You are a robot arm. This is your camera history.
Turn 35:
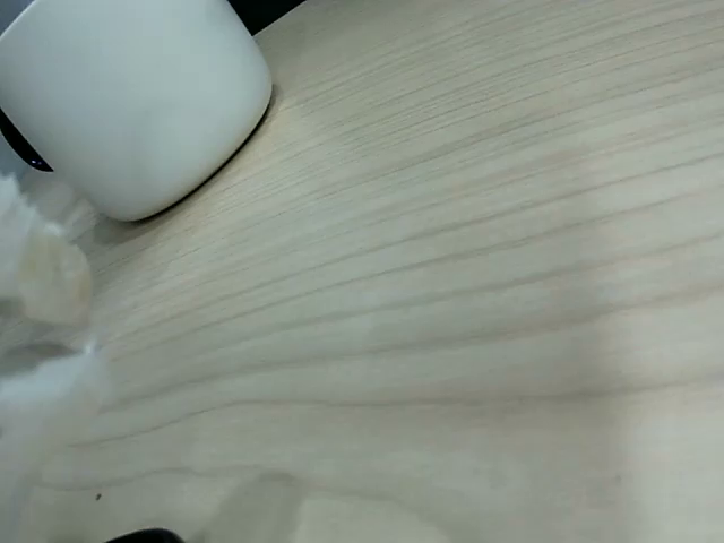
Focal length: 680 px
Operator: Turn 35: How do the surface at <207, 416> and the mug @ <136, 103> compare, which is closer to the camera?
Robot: the surface at <207, 416>
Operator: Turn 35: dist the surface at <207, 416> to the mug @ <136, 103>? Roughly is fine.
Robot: 9 cm
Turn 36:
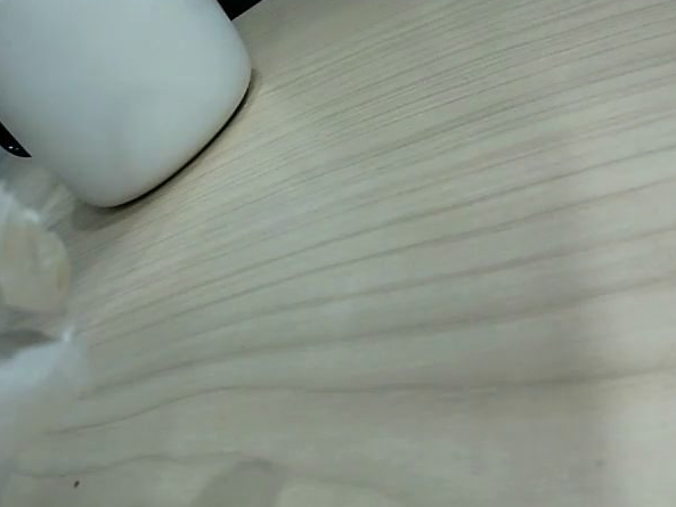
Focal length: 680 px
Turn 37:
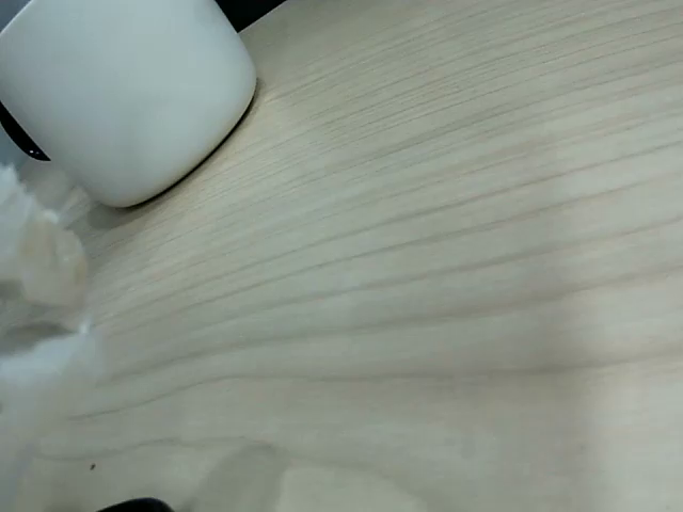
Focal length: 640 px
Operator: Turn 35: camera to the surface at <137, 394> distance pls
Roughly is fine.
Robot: 13 cm
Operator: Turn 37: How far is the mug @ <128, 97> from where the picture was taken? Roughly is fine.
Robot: 15 cm
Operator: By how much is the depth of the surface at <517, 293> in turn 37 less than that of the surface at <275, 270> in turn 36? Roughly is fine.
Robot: 4 cm
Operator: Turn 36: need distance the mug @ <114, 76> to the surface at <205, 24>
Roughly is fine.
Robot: 3 cm
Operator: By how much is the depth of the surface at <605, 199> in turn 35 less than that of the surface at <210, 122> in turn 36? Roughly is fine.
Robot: 8 cm
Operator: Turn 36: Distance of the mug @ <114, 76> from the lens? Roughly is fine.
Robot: 16 cm
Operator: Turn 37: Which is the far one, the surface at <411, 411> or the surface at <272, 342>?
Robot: the surface at <272, 342>
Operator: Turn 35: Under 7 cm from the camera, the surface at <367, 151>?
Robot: no
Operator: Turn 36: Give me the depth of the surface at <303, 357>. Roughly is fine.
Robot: 10 cm
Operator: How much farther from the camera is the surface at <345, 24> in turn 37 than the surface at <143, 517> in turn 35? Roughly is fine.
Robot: 9 cm
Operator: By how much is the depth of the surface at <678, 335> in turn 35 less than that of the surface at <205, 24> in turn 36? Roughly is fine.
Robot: 10 cm
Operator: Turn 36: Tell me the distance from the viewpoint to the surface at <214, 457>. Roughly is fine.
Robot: 10 cm
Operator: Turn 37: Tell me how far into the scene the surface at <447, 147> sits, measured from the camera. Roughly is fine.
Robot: 12 cm
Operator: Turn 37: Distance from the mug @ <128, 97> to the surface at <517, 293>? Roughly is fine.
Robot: 12 cm
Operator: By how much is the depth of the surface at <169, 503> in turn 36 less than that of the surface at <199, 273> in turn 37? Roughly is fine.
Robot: 4 cm
